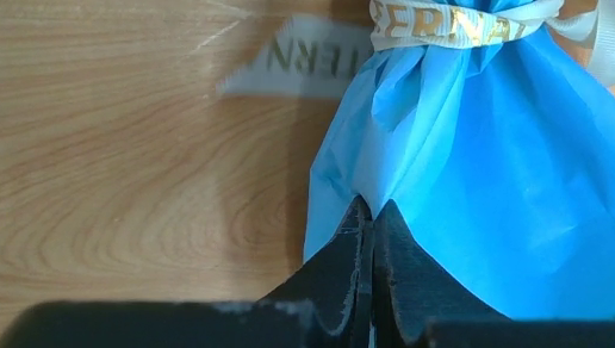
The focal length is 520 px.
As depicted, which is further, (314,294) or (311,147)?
(311,147)

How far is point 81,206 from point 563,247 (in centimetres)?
13.9

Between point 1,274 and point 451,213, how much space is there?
0.123m

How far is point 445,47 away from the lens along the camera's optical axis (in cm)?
12.3

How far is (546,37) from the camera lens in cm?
14.1

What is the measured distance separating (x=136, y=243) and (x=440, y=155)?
0.301ft

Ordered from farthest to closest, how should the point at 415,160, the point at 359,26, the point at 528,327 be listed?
the point at 359,26
the point at 415,160
the point at 528,327

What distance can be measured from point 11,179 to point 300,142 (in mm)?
81

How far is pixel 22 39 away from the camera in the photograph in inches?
5.05

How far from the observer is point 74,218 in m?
0.148

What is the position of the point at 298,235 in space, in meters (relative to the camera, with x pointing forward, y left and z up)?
(0.187, 0.002, -0.022)

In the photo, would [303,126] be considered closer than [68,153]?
No

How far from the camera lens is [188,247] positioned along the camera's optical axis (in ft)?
0.550

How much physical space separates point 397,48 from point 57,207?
98 mm

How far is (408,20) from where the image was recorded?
12.4 centimetres

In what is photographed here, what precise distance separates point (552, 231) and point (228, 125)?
0.104 m

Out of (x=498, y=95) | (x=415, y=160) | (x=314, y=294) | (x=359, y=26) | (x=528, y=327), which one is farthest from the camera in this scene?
(x=359, y=26)

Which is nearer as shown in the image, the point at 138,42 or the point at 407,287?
the point at 407,287

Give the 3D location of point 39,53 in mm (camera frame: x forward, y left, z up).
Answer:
(131, 63, 29)

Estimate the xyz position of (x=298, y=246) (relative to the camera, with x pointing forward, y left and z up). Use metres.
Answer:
(0.189, 0.002, -0.026)

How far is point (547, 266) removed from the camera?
0.498 ft

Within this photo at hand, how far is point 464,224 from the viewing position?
0.156m

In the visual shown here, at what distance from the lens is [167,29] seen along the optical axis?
0.467ft
